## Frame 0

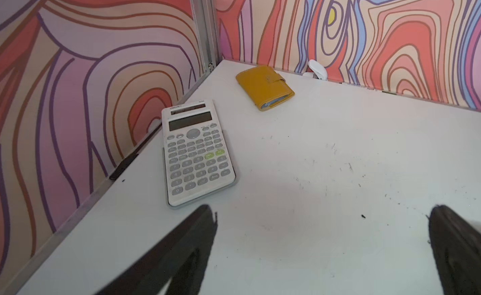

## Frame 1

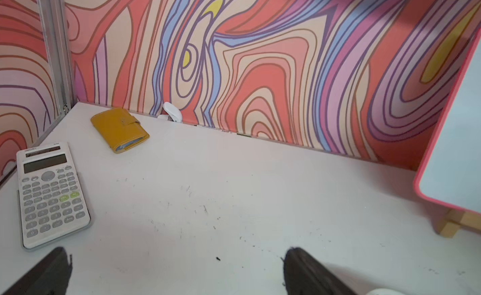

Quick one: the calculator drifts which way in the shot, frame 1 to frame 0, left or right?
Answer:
right
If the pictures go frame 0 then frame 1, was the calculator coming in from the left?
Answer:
no
